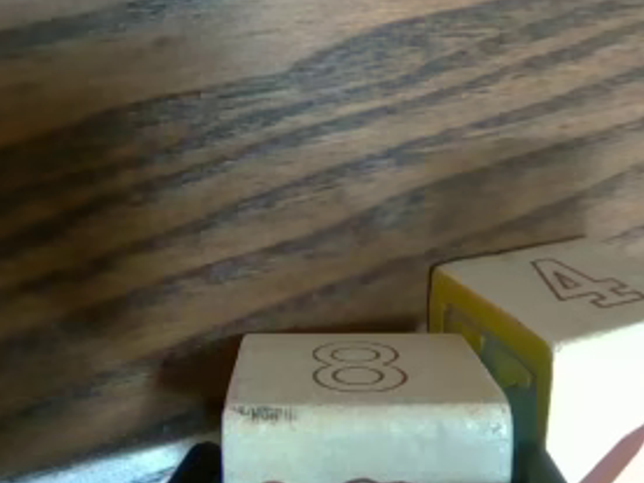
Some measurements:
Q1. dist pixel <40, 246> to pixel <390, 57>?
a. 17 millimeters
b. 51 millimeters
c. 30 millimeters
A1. b

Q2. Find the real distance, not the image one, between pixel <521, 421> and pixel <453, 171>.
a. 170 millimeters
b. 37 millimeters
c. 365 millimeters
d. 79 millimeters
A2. b

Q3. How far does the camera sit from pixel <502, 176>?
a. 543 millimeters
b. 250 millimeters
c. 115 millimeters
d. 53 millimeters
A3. c

